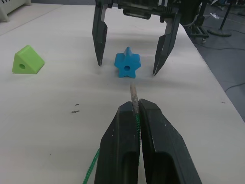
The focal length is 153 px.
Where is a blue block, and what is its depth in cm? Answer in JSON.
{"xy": [127, 68], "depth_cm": 19.2}
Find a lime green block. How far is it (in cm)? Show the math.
Position in the image: (26, 59)
Edge pixels: (15, 73), (37, 53)
Apparent size = sqrt((37 - 15)^2 + (73 - 53)^2) = 30 px
Real size ≈ 3.9 cm
Distance = focal length * real size / apparent size = 153 * 3.9 / 30 = 19.9 cm
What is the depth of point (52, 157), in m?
0.11
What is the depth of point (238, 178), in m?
0.10
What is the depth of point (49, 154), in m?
0.12
